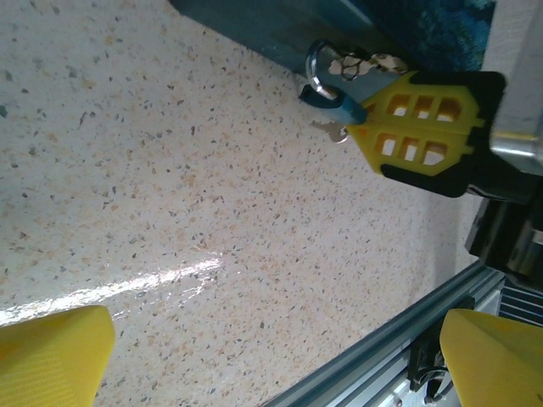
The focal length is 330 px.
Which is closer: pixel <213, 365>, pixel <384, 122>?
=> Pixel <384, 122>.
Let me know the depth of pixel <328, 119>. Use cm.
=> 22.6 cm.
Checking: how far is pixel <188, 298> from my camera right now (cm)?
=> 17.5 cm.
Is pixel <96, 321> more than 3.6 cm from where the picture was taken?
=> Yes.
